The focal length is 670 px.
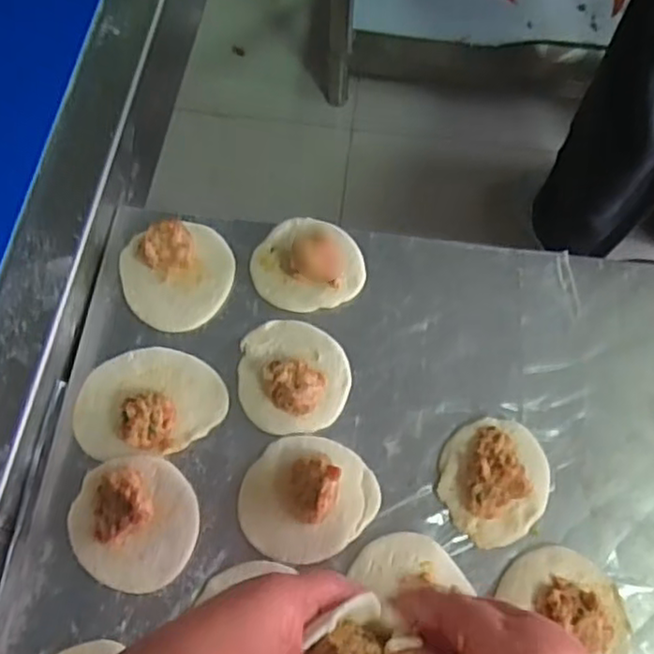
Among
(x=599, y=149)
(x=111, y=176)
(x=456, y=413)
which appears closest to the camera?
(x=456, y=413)

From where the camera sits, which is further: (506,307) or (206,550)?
(506,307)

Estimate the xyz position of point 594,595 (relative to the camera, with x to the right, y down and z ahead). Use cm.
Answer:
(18.3, 18.4, 46.0)

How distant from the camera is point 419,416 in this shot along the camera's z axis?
53.4 cm

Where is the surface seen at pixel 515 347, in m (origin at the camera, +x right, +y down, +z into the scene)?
(0.156, 0.017, 0.555)

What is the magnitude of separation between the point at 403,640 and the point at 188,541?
0.23 metres

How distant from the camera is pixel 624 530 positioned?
502mm

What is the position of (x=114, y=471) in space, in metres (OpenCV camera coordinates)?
(-0.150, 0.103, 0.476)

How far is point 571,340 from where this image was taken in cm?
55.6

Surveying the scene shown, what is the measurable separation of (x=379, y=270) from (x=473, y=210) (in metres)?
0.98

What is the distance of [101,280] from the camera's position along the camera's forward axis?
0.57 meters

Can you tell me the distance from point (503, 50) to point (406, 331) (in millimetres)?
1259

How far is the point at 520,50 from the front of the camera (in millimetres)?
1581

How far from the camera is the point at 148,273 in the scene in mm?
552

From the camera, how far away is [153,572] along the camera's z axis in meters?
0.47

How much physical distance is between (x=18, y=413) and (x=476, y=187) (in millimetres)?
1215

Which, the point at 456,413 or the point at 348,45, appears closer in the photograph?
the point at 456,413

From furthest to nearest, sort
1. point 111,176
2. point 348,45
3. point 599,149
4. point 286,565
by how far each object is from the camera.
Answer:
1. point 348,45
2. point 599,149
3. point 111,176
4. point 286,565

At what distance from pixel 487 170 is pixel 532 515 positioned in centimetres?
112.7

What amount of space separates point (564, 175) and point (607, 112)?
0.17 meters

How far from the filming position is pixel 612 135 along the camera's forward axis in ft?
3.52

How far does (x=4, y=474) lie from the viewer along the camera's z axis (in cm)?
47.8

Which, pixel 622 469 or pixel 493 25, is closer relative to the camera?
pixel 622 469
